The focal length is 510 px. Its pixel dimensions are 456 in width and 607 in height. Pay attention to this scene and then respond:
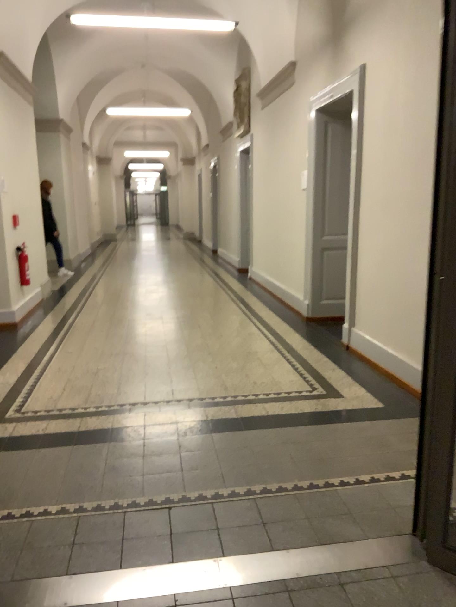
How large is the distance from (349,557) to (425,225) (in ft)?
7.35

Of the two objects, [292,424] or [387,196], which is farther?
[387,196]

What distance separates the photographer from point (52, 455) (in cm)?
277

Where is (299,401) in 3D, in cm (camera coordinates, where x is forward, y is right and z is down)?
(349, 50, 71)

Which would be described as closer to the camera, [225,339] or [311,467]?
[311,467]

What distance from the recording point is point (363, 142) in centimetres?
433

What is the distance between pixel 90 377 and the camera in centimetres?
396

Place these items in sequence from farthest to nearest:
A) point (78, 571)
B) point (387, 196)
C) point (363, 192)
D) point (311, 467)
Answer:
point (363, 192) > point (387, 196) > point (311, 467) > point (78, 571)

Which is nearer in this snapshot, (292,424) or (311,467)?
(311,467)

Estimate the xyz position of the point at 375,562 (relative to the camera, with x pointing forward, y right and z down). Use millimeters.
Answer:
(1934, 563, 1009)

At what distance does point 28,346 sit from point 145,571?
10.9 feet

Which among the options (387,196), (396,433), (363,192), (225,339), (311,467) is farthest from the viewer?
(225,339)

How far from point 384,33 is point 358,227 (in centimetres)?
154

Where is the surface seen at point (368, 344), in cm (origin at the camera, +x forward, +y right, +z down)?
(441, 122, 41)

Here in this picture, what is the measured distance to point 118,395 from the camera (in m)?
3.60

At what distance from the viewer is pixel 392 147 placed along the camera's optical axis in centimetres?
390

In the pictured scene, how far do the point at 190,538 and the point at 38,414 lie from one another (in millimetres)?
1652

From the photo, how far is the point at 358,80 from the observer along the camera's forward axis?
4.47 meters

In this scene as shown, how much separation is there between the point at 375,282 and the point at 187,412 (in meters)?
2.00

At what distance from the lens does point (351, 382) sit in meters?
3.82

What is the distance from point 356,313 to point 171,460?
2550 millimetres

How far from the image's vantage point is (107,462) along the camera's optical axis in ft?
8.82

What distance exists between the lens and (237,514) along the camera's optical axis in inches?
87.8
